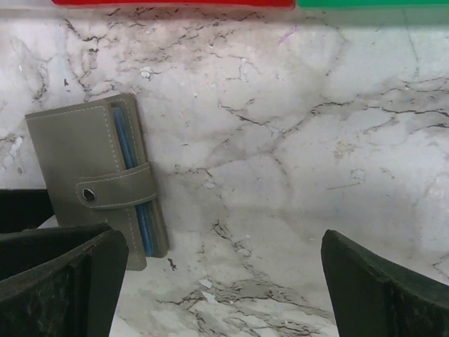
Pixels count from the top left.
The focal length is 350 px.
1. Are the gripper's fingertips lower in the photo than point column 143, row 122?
yes
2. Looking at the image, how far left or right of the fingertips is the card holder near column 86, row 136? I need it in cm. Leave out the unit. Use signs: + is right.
-8.2
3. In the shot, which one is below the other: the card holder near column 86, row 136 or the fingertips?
the fingertips
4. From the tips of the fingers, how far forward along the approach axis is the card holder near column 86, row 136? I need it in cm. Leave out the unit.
7.6
